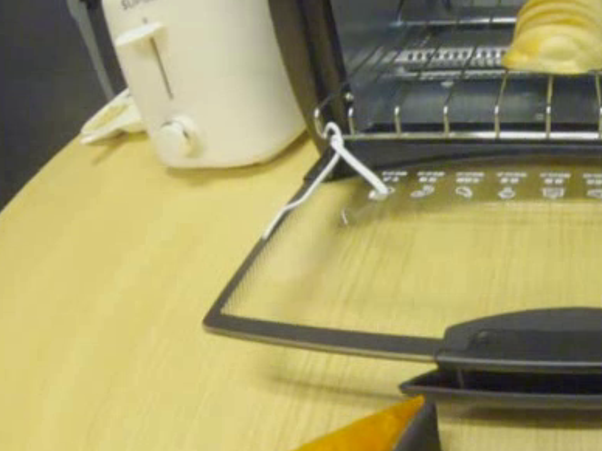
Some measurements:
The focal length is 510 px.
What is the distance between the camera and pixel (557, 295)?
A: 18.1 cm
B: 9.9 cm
A
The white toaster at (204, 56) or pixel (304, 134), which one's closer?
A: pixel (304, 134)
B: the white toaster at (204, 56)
B
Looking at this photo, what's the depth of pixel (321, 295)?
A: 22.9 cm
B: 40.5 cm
A
